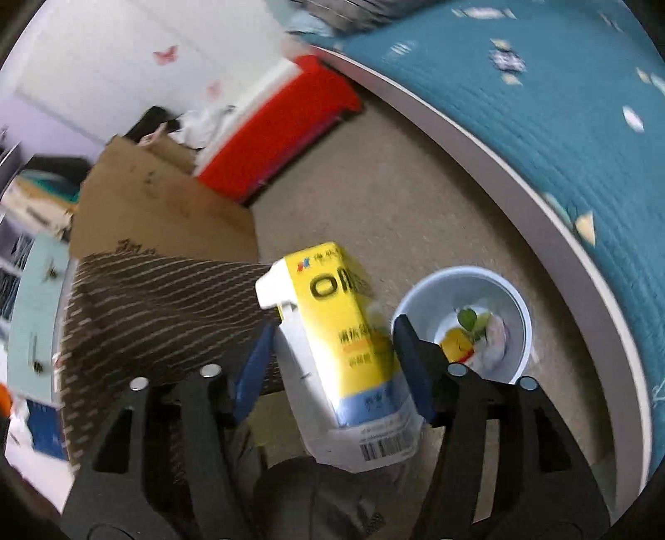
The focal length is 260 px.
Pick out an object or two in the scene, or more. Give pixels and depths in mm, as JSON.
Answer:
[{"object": "pale blue bin", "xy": [461, 271], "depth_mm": 386}]

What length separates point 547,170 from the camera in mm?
205

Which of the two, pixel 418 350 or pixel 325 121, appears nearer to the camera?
pixel 418 350

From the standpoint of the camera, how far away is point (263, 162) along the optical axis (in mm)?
1093

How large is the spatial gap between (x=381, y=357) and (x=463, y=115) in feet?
1.19

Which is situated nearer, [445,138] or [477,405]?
[477,405]

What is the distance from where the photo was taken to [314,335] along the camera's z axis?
9.3 cm

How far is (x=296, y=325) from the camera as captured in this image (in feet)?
0.33

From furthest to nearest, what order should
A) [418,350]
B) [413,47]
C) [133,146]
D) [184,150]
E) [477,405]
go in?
[184,150] → [133,146] → [413,47] → [418,350] → [477,405]

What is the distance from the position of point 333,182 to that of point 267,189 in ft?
1.39

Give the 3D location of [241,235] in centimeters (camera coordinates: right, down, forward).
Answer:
(-40.8, -9.1, 108.3)

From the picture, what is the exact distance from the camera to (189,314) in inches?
9.54

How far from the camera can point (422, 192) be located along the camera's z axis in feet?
2.52

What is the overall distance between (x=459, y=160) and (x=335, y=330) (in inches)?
17.80

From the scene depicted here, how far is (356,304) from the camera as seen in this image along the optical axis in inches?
3.70

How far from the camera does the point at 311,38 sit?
2.582 feet

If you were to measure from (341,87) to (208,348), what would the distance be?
1080mm

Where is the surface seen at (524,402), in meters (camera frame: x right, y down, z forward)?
(0.057, 0.044, 0.051)
